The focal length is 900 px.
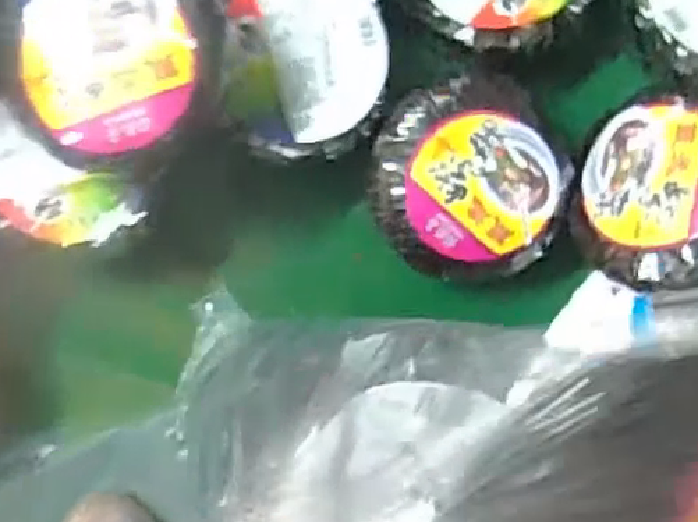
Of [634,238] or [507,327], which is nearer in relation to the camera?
[634,238]

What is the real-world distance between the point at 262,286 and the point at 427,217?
0.180m

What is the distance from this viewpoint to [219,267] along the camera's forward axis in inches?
34.54

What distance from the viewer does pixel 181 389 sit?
2.937 ft

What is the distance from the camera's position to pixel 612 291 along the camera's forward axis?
90.0 cm

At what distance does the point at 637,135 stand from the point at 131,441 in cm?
56.4

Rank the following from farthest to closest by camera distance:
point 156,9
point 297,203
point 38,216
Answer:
point 297,203 → point 38,216 → point 156,9

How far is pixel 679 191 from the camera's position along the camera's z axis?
795mm

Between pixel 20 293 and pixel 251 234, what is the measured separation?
0.223 metres

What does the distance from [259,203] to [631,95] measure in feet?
1.225

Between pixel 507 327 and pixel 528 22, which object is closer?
pixel 528 22

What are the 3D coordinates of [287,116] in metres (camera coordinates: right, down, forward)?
(-0.057, -0.135, 0.840)

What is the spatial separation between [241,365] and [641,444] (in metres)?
0.722

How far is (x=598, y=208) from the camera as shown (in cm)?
82.9

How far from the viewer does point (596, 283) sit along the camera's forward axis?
907 mm

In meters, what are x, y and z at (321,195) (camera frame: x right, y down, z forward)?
(-0.027, -0.063, 0.873)

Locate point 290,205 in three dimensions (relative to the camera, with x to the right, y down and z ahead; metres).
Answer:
(-0.057, -0.054, 0.872)

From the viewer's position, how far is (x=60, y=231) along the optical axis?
798 mm

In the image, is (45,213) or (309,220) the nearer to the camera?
(45,213)

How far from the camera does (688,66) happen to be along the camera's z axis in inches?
32.79

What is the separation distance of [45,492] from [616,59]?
706 millimetres

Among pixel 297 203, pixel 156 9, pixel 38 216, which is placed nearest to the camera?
pixel 156 9

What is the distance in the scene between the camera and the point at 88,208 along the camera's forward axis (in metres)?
0.780
